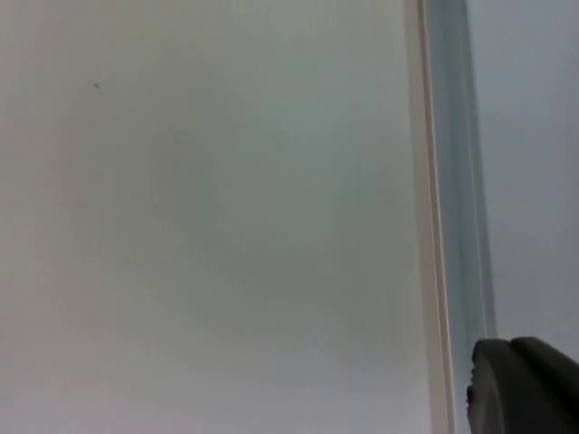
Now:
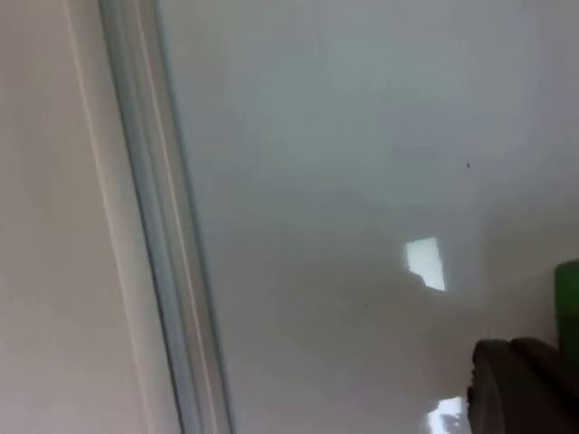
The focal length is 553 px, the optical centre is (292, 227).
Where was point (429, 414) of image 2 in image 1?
out of view
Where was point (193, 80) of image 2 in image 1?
[481, 148]
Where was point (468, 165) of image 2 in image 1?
out of view
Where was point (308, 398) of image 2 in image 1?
hidden
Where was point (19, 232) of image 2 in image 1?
[376, 219]
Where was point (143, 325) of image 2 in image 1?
[437, 282]
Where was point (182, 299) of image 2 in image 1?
[462, 271]
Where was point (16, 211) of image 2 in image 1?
[377, 207]
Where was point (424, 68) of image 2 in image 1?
out of view
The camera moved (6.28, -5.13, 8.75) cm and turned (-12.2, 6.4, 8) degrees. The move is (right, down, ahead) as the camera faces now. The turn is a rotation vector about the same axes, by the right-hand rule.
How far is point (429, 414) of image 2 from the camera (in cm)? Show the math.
In image 1: out of view, so can't triangulate
Depth: about 13.3 cm
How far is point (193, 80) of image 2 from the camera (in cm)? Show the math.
In image 1: (481, 148)
Lens distortion: small
Without the rotation = (481, 148) rotated by (12.2, -6.4, -8) degrees = (402, 4)
Shift in x = 402 - 193 = 209 px
Pixels from centre = 402 - 292 = 110 px
Depth = (focal length * move right - pixels from centre * move ahead) / shift = (553 * 6.28 - 110 * 8.75) / 209 = (3472.84 - 962.5) / 209 = 2510.34 / 209 = 12.0 cm
